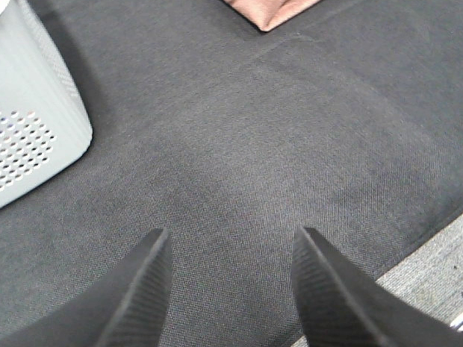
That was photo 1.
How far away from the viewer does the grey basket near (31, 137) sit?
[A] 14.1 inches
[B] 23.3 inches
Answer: A
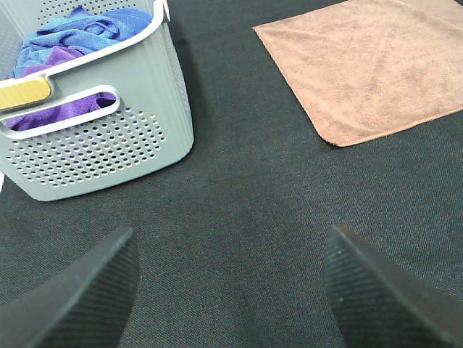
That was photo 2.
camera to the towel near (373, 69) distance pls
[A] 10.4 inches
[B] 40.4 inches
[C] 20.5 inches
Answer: C
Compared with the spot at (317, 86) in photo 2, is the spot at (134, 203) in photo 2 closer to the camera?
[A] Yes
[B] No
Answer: A
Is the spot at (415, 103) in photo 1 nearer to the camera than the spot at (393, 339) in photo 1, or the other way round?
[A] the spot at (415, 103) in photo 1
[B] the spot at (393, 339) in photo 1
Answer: B
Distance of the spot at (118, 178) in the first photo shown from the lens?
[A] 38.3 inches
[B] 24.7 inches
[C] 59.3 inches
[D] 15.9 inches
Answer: D
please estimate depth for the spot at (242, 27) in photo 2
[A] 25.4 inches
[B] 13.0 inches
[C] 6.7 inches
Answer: A
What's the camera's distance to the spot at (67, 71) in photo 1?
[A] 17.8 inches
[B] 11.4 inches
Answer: A
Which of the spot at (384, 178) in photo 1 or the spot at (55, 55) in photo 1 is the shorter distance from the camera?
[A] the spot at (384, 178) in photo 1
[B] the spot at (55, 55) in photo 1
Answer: A
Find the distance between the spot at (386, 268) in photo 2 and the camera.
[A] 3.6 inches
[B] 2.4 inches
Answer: A
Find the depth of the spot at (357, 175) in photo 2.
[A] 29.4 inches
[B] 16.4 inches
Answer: B
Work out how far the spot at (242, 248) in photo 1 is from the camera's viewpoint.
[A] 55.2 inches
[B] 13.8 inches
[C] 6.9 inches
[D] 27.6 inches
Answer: B
